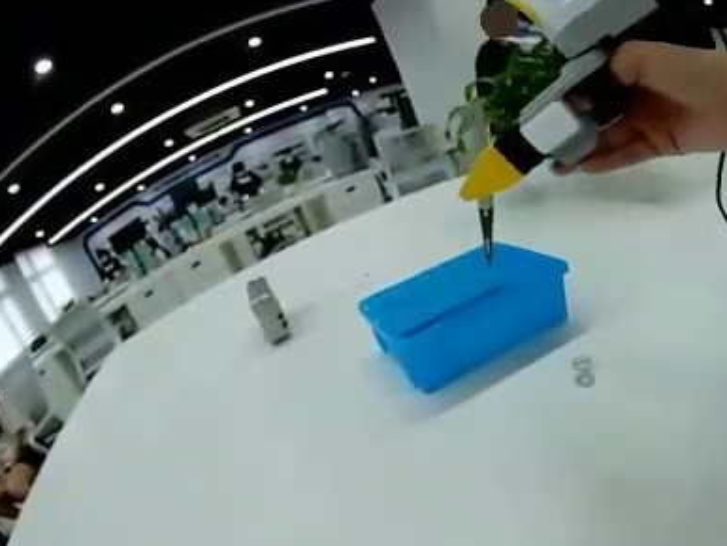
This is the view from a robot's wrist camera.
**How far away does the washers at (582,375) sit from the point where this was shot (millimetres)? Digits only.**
253

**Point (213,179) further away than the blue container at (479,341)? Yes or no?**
yes

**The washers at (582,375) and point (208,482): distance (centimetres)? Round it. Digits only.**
32

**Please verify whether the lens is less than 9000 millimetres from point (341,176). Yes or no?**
yes

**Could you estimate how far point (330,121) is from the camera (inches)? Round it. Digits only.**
205

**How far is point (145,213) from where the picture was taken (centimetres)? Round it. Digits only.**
499

